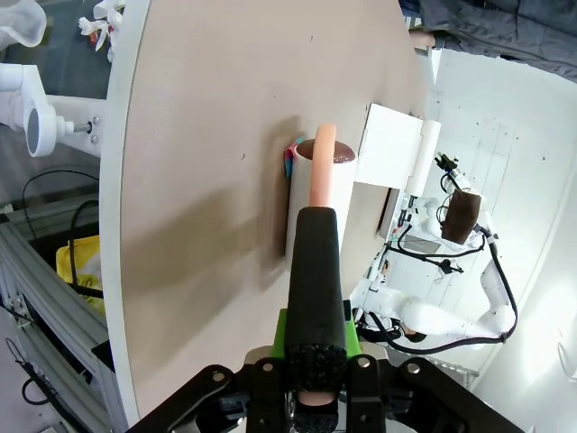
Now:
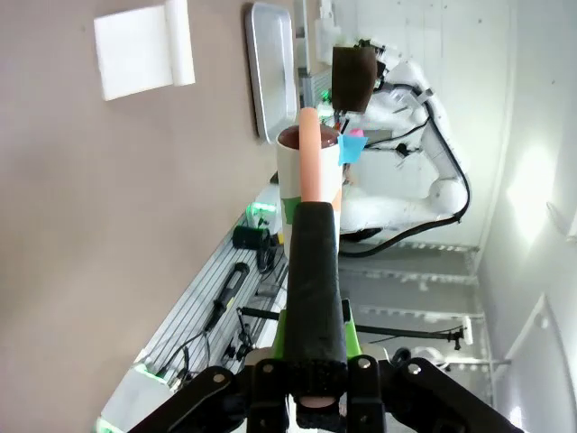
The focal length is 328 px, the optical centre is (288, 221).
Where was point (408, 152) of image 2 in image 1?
[452, 269]
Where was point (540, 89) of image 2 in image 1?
out of view
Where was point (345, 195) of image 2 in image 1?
[417, 300]
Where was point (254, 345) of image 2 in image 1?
hidden
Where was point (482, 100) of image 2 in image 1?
[525, 234]
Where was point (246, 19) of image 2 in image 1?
hidden
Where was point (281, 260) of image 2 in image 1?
hidden
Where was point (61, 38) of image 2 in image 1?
[360, 108]
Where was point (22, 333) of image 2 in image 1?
hidden
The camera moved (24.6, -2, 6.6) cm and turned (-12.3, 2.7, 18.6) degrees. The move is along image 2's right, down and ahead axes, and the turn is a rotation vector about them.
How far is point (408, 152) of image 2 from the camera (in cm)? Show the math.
Same point in image 1: (452, 269)
Lens distortion: too large to triangulate
Estimated depth: about 235.4 cm
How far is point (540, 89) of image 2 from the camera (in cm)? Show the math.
Same point in image 1: out of view, so can't triangulate
Estimated depth: about 220.4 cm
